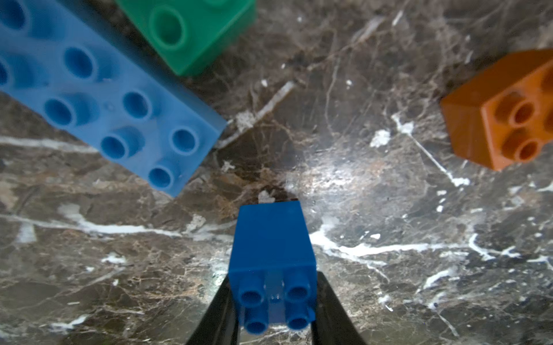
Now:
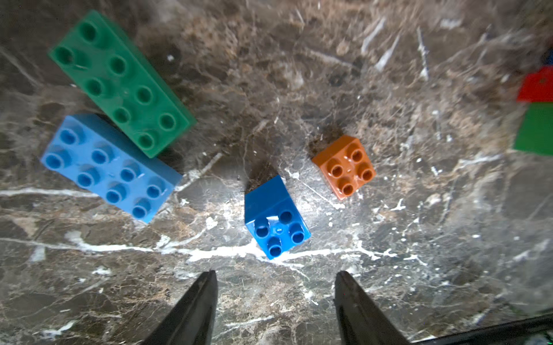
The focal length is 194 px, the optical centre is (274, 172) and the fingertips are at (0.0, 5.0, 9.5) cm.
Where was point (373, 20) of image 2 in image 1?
out of view
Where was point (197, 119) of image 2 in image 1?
[257, 11]
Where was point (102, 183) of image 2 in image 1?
[93, 123]
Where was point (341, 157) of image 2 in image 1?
[527, 90]
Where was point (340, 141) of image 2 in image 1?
[510, 62]
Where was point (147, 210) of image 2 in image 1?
[174, 174]
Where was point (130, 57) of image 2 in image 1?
out of view
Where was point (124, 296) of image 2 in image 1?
[146, 290]
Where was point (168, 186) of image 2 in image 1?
[210, 131]
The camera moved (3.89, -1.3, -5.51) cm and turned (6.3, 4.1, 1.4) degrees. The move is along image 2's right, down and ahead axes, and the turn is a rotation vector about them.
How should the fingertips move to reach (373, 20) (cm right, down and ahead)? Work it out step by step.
Same point in image 1: out of view, so can't triangulate
Estimated depth ≈ 12.8 cm
Right of the camera ≈ 6.6 cm
Down from the camera ≈ -9.5 cm
From the fingertips = (right, down, depth) − fingertips = (6.6, -9.5, 12.8) − (0.0, 5.0, 9.5) = (6.6, -14.5, 3.3) cm
Between the fingers? no
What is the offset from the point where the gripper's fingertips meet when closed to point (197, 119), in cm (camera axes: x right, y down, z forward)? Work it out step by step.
Same point in image 1: (257, 11)
Lens distortion: small
Corrected for the turn = (257, 11) rotated by (-6.3, -4.1, -1.4) degrees = (241, 43)
Shift in y = 43 − 119 = -76 px
Pixels from centre = 43 − 172 = -129 px
Depth = (focal length × move down − pixels from centre × move ahead) ÷ shift = (194 × (-1.3) − (-129) × (-5.51)) ÷ (-76) = (-252.2 − 710.79) ÷ (-76) = -962.99 ÷ (-76) = 12.7 cm
Right of the camera ≈ -5.0 cm
Down from the camera ≈ -3.3 cm
From the fingertips = (right, down, depth) − fingertips = (-5.0, -3.3, 12.7) − (0.0, 5.0, 9.5) = (-5.0, -8.3, 3.2) cm
Between the fingers? no
